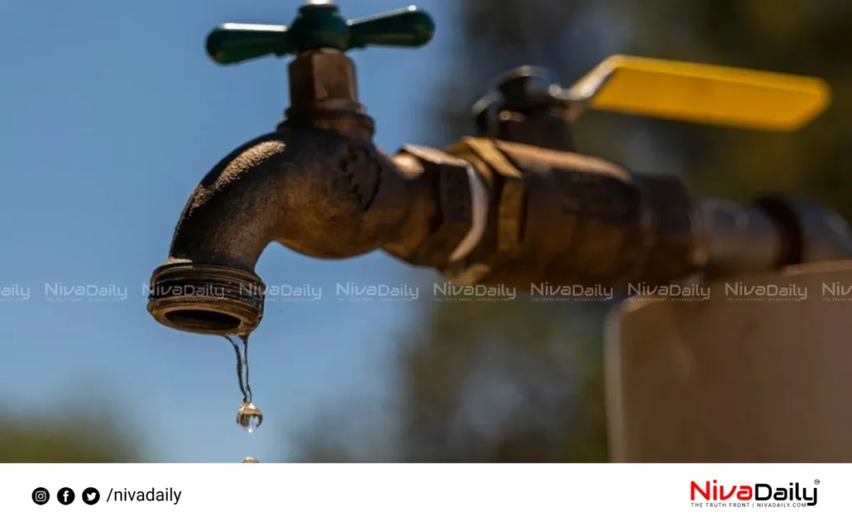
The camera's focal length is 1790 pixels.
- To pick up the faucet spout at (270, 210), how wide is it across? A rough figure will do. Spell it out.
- three centimetres
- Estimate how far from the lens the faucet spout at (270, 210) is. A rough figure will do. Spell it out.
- forty centimetres
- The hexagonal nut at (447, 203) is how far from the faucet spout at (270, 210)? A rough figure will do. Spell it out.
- five centimetres
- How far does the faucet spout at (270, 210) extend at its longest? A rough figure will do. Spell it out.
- six centimetres
